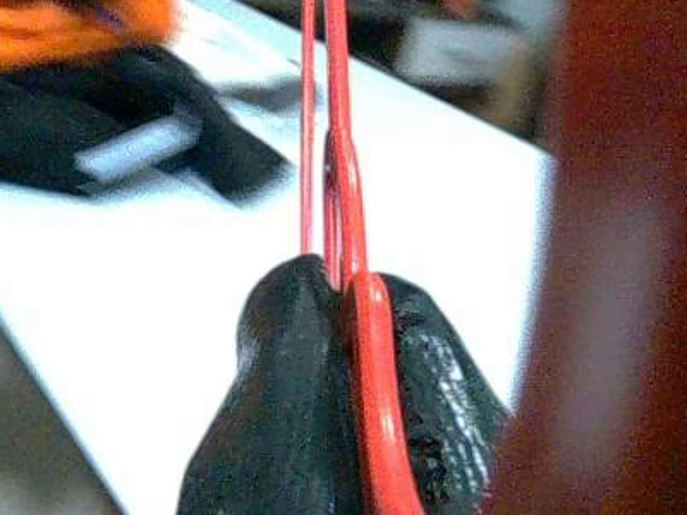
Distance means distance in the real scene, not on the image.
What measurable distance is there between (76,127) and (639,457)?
1.639ft

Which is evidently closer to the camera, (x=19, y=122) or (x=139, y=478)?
(x=139, y=478)

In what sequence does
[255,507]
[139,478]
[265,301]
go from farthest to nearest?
[139,478] > [265,301] > [255,507]

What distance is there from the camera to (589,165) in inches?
2.27

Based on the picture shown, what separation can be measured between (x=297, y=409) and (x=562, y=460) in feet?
0.075

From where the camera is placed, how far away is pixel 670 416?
0.184ft

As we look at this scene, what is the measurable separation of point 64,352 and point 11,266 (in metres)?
0.086

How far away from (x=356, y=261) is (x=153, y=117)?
1.614 ft

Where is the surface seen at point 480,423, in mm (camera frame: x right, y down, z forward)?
(12, 15, 65)

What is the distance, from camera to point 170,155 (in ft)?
1.800

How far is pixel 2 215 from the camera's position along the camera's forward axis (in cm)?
45.1

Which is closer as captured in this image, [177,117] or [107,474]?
[107,474]

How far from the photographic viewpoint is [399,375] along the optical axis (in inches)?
2.70

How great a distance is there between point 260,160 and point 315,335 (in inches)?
20.06

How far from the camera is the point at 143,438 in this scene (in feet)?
1.056

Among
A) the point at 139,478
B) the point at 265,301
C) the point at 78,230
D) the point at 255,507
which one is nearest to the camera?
the point at 255,507

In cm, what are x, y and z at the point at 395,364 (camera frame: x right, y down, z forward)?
(0.5, 1.1, 6.9)

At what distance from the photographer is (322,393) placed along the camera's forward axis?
0.216ft

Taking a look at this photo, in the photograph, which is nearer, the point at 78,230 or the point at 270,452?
the point at 270,452

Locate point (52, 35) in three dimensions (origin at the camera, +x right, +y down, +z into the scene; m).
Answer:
(-0.234, -0.179, 0.537)

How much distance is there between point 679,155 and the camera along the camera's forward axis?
5.5 cm

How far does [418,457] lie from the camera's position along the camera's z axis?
0.206 ft
